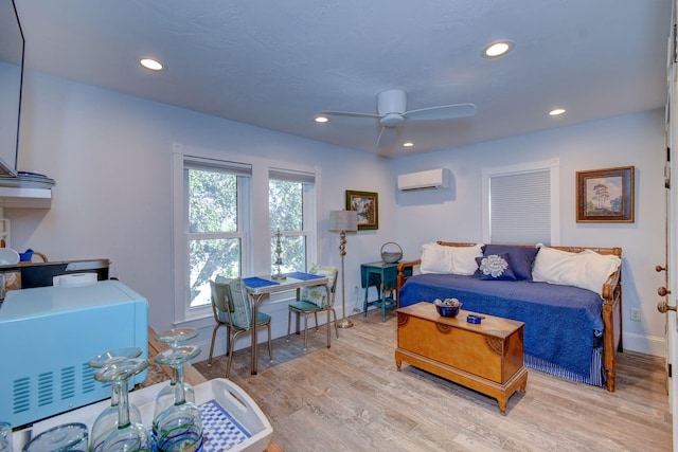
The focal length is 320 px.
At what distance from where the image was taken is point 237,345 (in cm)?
330

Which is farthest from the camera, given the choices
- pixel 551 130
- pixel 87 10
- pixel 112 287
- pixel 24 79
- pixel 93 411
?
pixel 551 130

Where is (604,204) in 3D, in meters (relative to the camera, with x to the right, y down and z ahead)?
(2.75, -0.22, 3.29)

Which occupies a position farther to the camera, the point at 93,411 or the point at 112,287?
the point at 112,287

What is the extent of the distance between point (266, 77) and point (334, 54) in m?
0.59

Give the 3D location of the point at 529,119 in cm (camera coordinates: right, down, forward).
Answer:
(195, -110, 326)

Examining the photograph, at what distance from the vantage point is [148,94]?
104 inches

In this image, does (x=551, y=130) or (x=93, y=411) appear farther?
(x=551, y=130)

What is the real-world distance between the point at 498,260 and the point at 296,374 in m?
2.43

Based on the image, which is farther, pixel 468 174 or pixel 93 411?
pixel 468 174

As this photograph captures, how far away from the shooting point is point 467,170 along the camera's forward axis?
434 centimetres

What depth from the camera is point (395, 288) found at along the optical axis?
14.8 ft

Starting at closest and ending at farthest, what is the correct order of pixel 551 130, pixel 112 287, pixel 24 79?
pixel 112 287 → pixel 24 79 → pixel 551 130

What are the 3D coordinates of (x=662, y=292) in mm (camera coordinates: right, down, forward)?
(1576, 325, 1543)

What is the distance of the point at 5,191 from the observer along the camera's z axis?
173 cm

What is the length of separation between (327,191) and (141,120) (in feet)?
7.23

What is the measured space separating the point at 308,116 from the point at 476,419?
2.87 metres

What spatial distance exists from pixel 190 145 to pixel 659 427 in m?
4.11

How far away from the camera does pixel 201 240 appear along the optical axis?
3.20 meters

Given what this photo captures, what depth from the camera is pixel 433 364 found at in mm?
2584

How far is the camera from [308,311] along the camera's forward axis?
3291 mm

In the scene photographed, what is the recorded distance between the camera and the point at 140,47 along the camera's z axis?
1920 millimetres

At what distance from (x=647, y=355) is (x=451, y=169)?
2.85 metres
